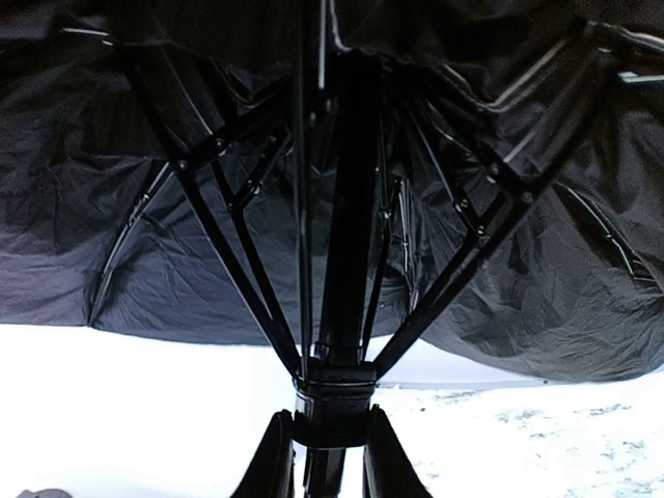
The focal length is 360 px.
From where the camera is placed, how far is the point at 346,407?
9.1cm

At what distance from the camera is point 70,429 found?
0.439 metres

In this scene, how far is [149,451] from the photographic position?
0.492m

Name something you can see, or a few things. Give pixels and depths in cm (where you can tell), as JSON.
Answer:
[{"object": "ribs", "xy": [223, 244]}, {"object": "runner collar", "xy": [334, 399], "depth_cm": 9.1}]

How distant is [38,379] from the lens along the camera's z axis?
425 mm

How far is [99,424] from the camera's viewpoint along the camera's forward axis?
18.34 inches

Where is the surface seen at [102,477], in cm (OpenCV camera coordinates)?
(-38.5, 40.2, 44.8)

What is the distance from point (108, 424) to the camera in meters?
0.473

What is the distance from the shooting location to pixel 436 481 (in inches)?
15.81

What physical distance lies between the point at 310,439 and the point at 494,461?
444 mm

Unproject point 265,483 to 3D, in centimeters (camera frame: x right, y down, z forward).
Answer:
(-1.2, 4.7, 6.0)

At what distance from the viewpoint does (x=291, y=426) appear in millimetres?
84
